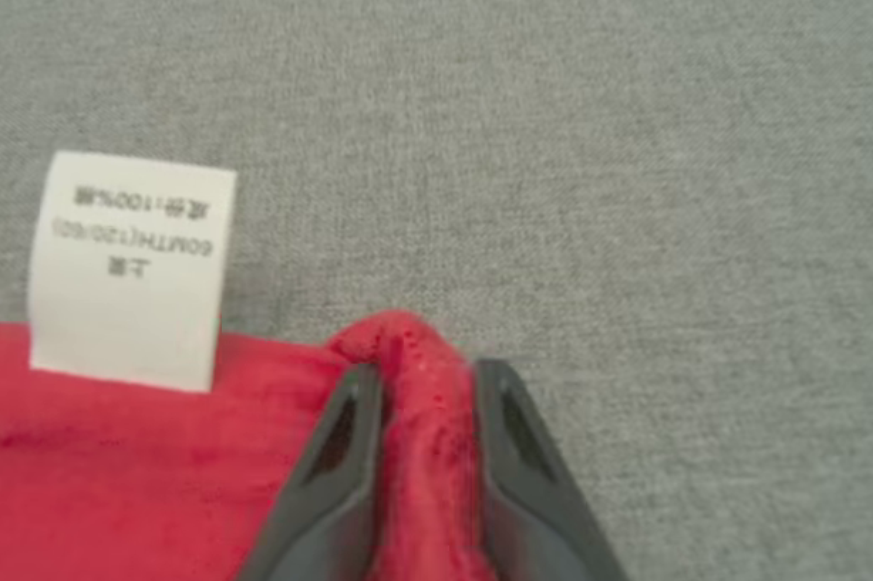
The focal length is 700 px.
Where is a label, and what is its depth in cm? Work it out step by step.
Location: (135, 218)
Endpoints: (113, 380), (142, 160)
Span in the image = √((142 - 113)² + (380 - 160)²) = 222 px
True span ≈ 3.1 cm
Depth = focal length × true span / span in the image = 700 × 3.1 / 222 = 9.8 cm
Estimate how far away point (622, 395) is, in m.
0.10
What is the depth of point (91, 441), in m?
0.10
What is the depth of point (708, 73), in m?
0.14
